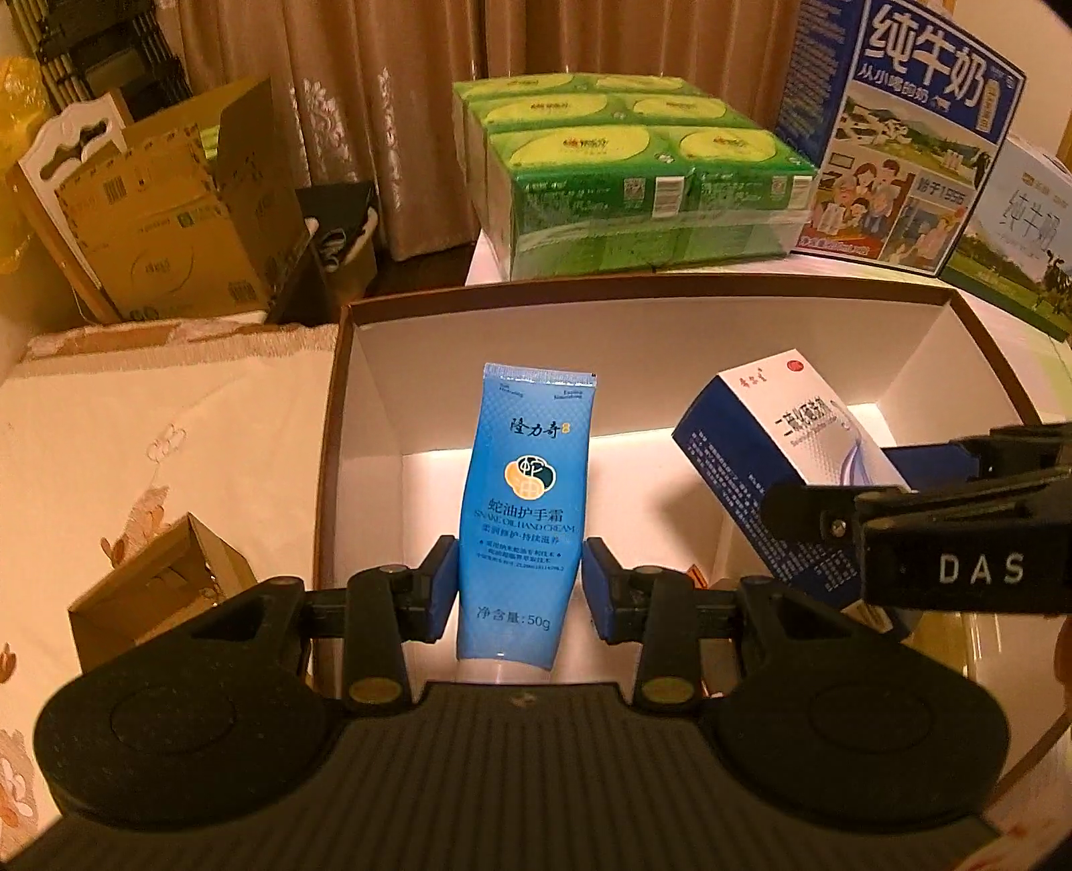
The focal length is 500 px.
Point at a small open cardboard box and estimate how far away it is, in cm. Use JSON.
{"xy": [155, 590], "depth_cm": 42.0}
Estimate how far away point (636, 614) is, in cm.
9.7
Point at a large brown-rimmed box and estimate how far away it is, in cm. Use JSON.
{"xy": [604, 289], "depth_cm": 19.9}
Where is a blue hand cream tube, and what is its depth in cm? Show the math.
Position in the image: (526, 483)
Edges: (460, 520), (583, 532)
Span in pixels = sqrt((583 - 460)^2 + (532 - 520)^2) = 124 px
Physical span: about 3.9 cm
Depth = focal length * physical span / span in pixels = 500 * 3.9 / 124 = 15.7 cm
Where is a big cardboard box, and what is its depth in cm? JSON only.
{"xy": [168, 215], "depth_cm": 63.5}
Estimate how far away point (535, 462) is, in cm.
16.8
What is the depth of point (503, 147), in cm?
30.5
